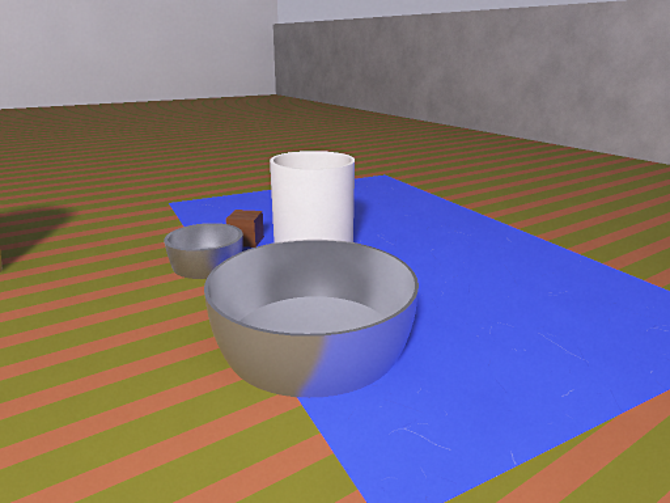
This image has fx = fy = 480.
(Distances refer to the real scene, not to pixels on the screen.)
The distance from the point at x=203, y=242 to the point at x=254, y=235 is 0.044 m.
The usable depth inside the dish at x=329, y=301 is 0.040 m.
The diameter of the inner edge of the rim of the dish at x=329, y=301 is 0.118 m.
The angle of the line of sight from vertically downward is 67°.
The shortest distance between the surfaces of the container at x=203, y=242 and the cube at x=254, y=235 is 0.010 m.
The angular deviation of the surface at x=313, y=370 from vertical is 9°.
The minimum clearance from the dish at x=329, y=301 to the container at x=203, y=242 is 0.053 m.
